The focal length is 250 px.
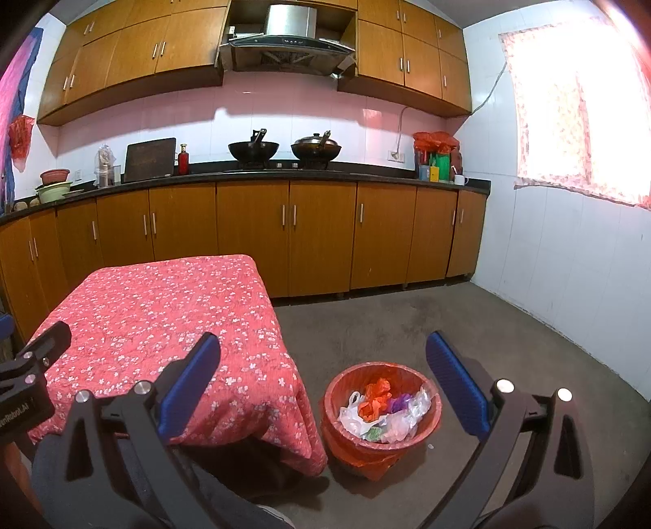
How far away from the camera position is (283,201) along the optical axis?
4.161 ft

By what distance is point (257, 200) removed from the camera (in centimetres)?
122.8

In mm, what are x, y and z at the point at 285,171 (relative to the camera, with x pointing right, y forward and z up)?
(-201, 1224, 490)

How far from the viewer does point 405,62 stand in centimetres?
133.1

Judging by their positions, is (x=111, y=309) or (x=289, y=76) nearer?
(x=111, y=309)

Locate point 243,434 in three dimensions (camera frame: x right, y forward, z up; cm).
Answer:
(-10.9, 27.1, -23.0)

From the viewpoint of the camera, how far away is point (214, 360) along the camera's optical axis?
11.0 centimetres

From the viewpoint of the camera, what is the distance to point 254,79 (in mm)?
1440

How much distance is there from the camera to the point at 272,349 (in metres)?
0.346

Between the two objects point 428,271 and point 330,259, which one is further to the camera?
point 428,271

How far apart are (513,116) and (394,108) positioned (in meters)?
1.038

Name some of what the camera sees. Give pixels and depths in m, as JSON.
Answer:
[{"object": "red bin", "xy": [383, 411], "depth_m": 0.582}]

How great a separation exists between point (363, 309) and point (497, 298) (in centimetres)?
112.0

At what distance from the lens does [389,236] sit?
152.2 centimetres

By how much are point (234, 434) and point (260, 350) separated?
13.3cm

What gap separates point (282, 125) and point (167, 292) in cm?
158.3

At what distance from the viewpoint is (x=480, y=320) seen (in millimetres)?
1331

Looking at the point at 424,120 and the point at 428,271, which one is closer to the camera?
the point at 428,271
